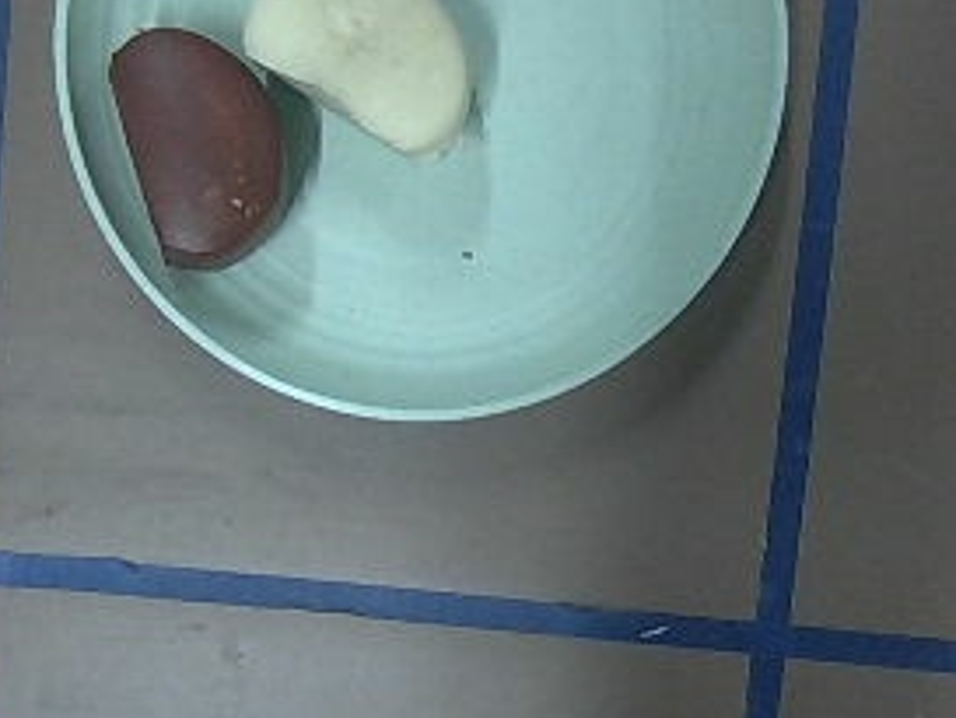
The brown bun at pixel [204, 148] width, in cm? Best guess: 4.1cm.
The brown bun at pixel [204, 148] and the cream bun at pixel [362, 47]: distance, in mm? 50mm or so.
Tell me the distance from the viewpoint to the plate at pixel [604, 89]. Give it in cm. Maybe 46.5cm.
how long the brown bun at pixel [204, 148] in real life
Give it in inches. around 2.5in
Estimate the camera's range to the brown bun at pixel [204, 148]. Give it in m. It's roughly 0.429m from the lens.
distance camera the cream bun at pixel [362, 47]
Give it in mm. Somewhere near 427mm.
